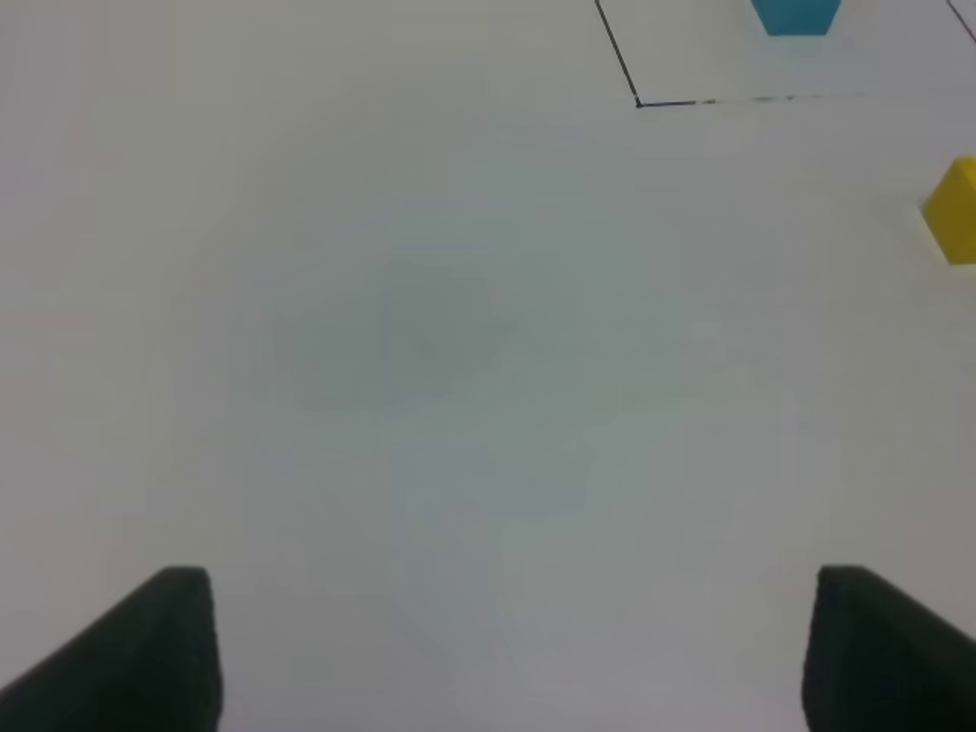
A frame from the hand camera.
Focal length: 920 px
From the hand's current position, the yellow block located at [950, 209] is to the right.
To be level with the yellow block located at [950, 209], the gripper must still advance 361mm.
